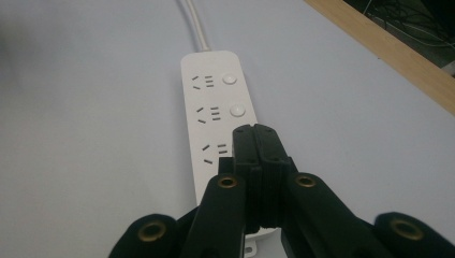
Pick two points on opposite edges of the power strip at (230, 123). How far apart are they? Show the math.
Physical span ≈ 6.5 cm
Opposite edges: (188, 129), (256, 121)
Span in the image = sqrt((256 - 188)^2 + (129 - 121)^2) = 68 px
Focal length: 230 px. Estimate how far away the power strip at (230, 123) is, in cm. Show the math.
Depth = focal length * physical span / span in the image = 230 * 6.5 / 68 = 22.0 cm
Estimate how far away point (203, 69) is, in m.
0.26
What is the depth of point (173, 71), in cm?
29.5
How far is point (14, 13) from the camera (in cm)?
33.0
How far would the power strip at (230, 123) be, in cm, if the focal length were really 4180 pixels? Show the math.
Depth = focal length * physical span / span in the image = 4180 * 6.5 / 68 = 399.6 cm
